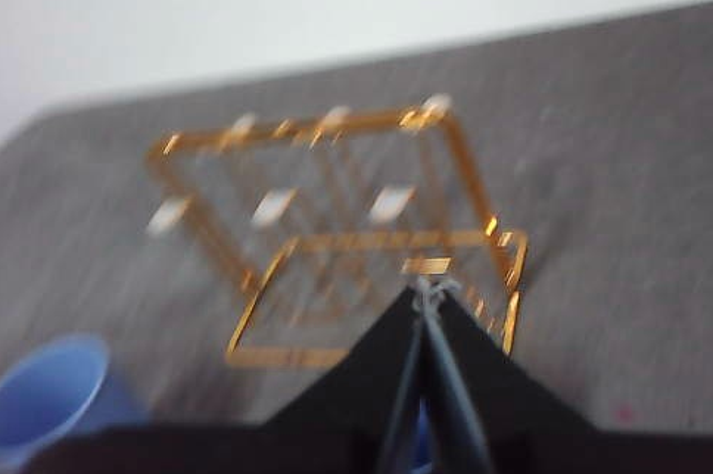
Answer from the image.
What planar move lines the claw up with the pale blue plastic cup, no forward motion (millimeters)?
239 mm left and 216 mm down in the gripper frame.
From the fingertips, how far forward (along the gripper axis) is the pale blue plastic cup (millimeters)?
250 mm.
